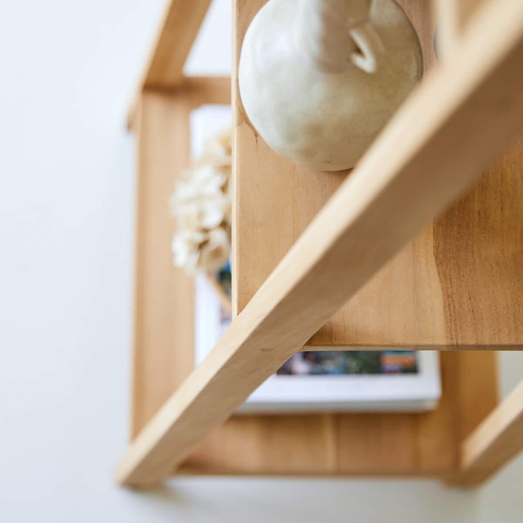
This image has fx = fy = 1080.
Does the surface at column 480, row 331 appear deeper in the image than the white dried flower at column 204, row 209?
no

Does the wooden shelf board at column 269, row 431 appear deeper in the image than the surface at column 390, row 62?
yes

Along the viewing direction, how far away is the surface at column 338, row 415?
approx. 96.8 centimetres

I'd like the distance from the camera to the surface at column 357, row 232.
approx. 54.1 centimetres

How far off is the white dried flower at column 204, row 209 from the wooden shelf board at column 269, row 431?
approx. 20.5 centimetres

